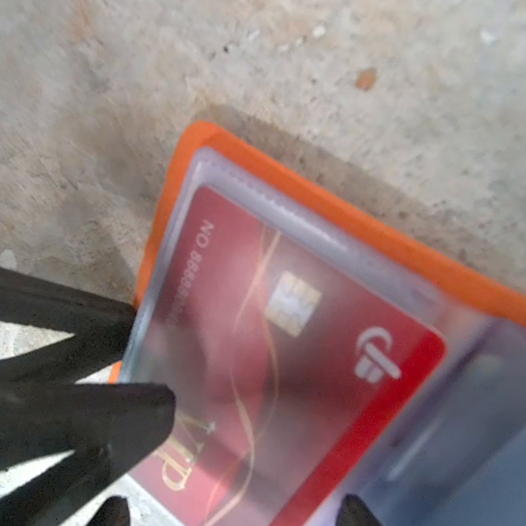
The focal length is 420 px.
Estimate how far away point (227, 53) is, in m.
0.087
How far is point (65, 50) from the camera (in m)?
0.105
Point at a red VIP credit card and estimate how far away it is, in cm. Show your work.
Position in the image: (289, 359)
Opposite edges: (147, 328), (354, 464)
Span in pixels = √((354 − 147)² + (464 − 328)²) = 248 px
Actual span ≈ 5.6 cm
Depth = focal length × actual span / span in pixels = 420 × 5.6 / 248 = 9.5 cm
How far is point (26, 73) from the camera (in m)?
0.112
